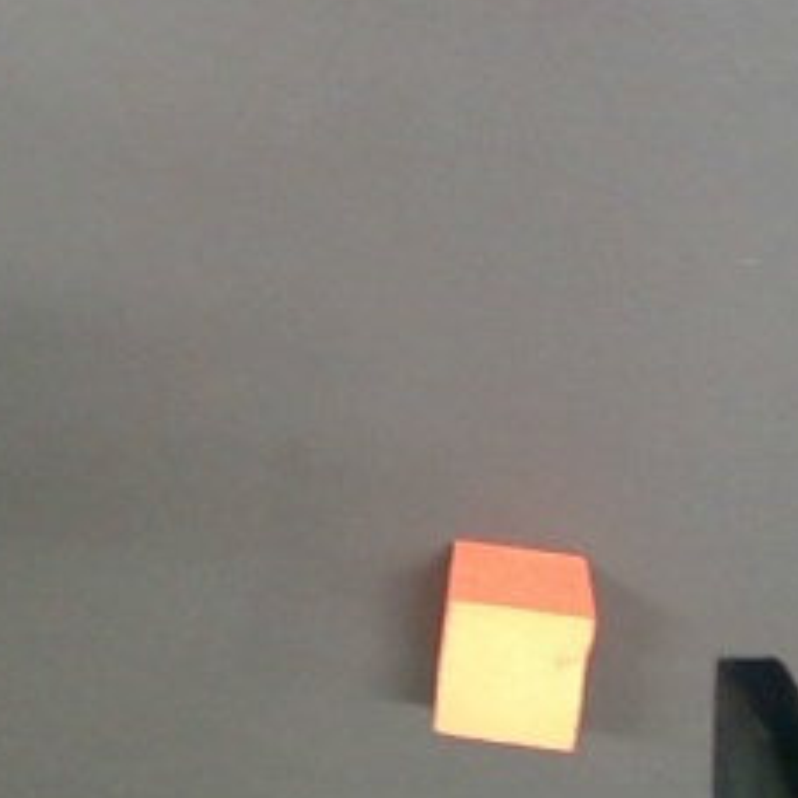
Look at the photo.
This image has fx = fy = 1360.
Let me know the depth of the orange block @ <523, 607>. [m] about 0.571 metres
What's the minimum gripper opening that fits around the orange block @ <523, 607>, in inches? about 2.4 inches
